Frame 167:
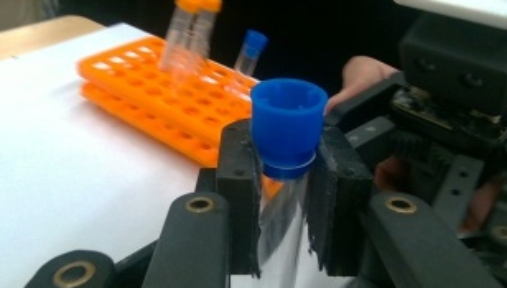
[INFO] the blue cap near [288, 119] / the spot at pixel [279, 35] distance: 106 cm
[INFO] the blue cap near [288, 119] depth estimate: 8 cm
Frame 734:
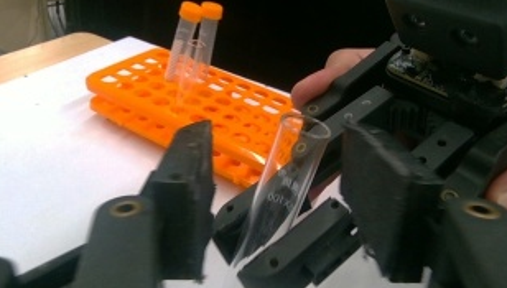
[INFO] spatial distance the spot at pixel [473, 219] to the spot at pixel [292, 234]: 5 cm
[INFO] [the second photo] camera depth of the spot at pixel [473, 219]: 7 cm
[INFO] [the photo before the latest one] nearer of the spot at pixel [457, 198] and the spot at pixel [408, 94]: the spot at pixel [457, 198]
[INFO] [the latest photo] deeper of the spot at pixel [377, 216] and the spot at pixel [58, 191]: the spot at pixel [58, 191]
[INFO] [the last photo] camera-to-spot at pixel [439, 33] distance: 13 cm
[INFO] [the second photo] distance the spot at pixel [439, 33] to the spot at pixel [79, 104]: 38 cm
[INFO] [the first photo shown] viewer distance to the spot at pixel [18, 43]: 47 cm
